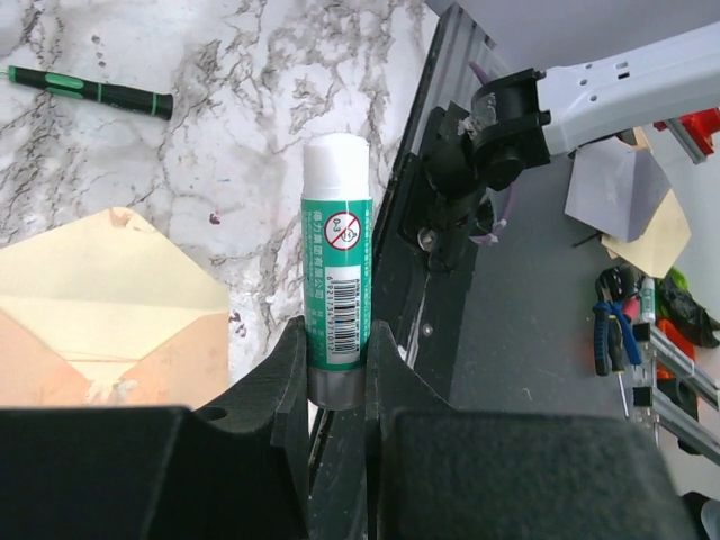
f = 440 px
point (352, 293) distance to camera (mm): 118
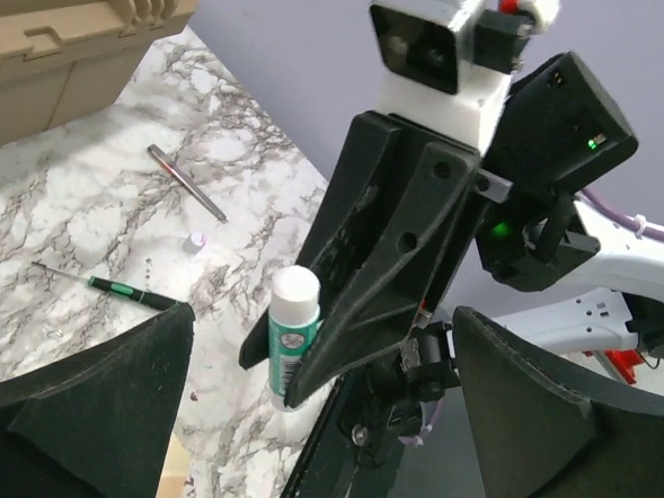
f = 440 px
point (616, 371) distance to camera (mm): 1315
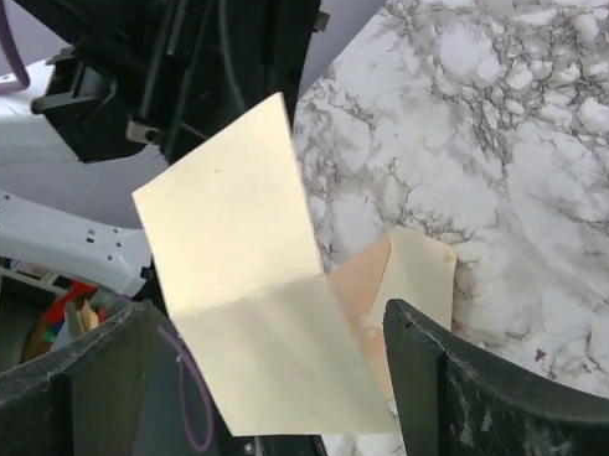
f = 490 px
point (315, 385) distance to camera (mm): 191
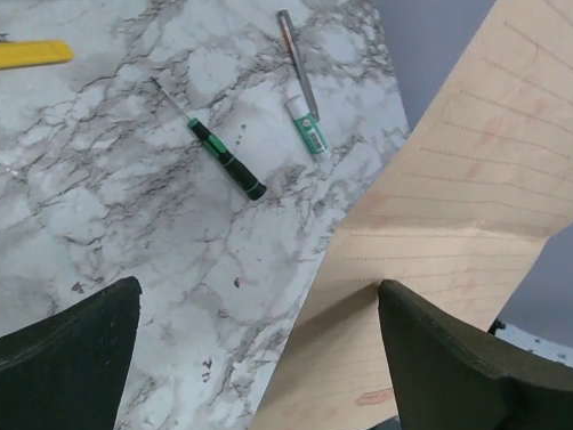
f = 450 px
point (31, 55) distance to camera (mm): 300
